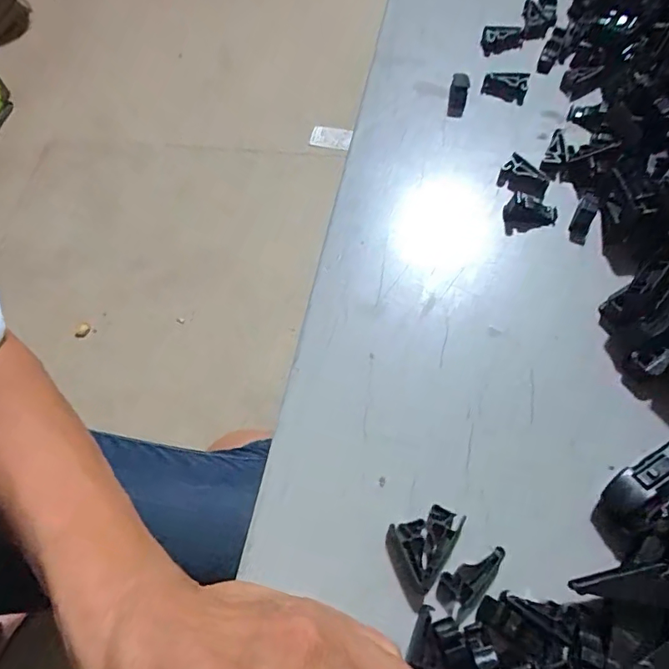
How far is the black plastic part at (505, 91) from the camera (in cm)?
34.3
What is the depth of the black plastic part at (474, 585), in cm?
21.6
